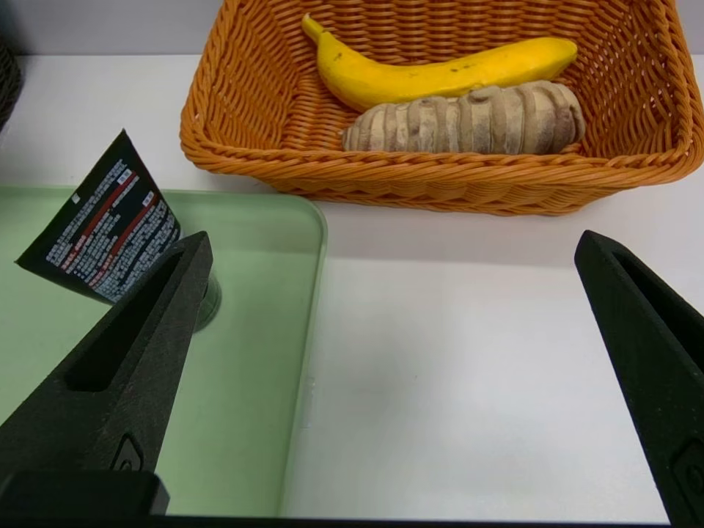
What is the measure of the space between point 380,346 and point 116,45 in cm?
38.5

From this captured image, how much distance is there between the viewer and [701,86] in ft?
1.27

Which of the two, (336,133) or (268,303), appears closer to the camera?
(268,303)

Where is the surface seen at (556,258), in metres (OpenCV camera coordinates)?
(0.139, -0.004, 0.325)

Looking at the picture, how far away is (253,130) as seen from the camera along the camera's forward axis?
343 millimetres

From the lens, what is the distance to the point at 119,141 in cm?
22.6

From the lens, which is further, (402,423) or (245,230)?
(245,230)

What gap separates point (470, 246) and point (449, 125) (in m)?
0.09

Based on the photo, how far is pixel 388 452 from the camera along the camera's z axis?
275mm

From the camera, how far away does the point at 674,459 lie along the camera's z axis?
79mm

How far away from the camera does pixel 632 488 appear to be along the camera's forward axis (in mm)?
255

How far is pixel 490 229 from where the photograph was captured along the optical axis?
1.115 feet

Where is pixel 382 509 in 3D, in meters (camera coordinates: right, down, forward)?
(0.017, 0.136, 0.261)

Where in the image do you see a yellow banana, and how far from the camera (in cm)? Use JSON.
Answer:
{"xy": [442, 73], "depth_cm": 33.8}

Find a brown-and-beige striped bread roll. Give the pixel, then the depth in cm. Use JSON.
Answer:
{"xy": [471, 121], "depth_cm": 28.3}

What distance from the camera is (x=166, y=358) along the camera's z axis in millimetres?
89

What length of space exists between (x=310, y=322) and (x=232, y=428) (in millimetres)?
80

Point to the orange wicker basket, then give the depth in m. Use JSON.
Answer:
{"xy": [442, 176], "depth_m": 0.257}

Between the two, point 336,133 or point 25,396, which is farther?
point 336,133

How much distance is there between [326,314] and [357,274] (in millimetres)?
36
